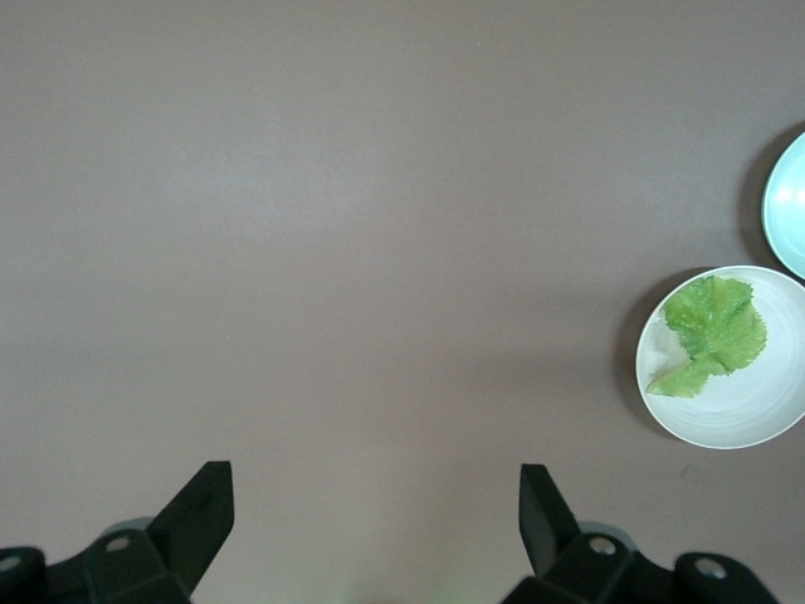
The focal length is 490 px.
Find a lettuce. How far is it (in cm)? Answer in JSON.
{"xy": [711, 313], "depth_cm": 58.3}
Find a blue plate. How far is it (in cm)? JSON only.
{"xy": [784, 198], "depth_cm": 56.1}
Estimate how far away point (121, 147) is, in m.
0.603
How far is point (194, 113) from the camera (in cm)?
59.2
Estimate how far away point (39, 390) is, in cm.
66.0
